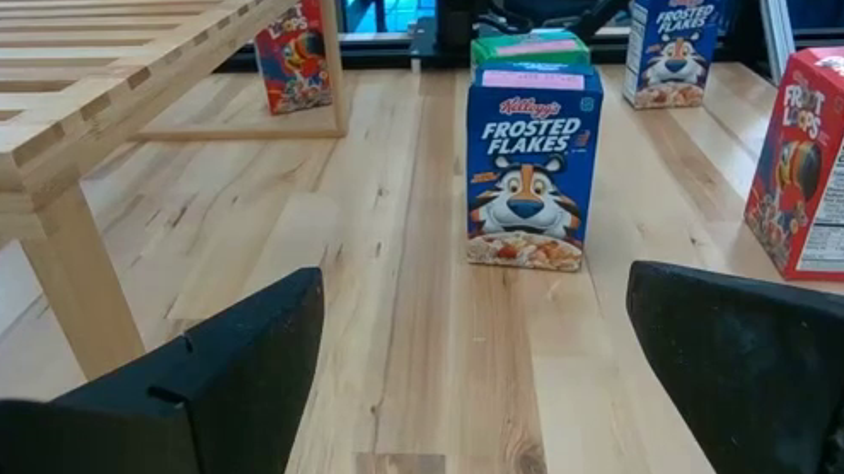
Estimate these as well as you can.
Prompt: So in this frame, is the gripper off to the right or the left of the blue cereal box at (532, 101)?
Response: Left.

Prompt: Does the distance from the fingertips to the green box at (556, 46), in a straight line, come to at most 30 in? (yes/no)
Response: Yes.

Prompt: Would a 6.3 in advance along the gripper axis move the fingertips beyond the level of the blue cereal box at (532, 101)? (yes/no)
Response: No.

